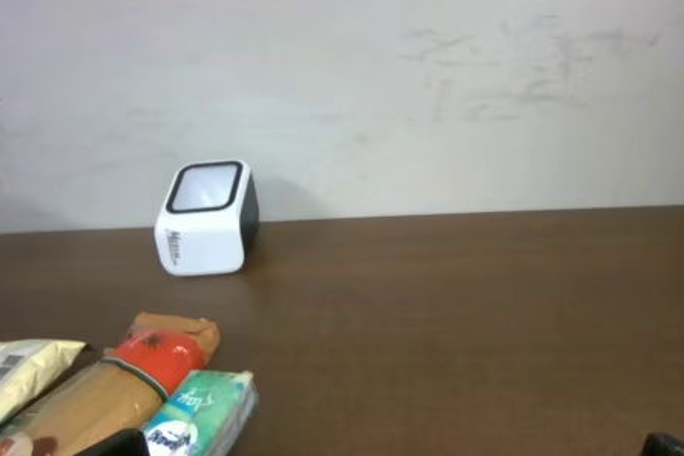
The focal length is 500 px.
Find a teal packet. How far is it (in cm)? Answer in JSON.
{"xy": [192, 430], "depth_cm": 29.9}
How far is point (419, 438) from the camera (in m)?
0.320
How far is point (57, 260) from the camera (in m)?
0.603
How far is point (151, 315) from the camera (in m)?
0.412
